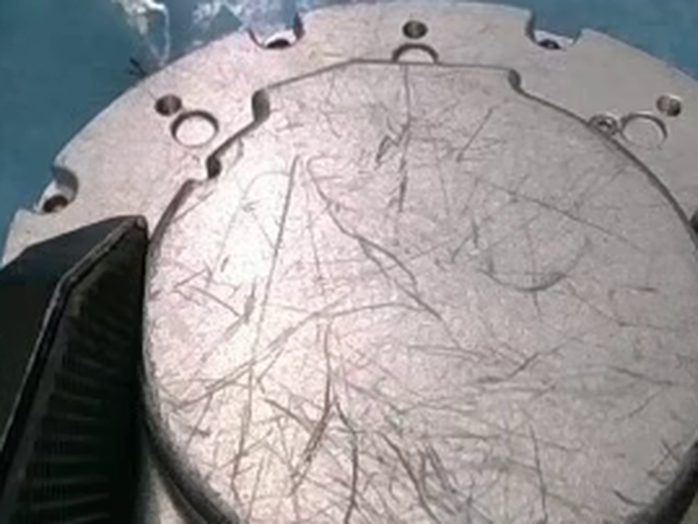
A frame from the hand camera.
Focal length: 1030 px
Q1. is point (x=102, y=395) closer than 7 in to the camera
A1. yes

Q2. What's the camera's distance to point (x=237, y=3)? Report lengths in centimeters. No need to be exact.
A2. 16

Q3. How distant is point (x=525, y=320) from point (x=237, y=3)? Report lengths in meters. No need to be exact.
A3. 0.09

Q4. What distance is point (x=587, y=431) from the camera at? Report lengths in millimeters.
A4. 86

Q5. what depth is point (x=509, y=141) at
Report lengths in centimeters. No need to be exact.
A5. 10

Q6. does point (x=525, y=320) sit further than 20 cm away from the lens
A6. no

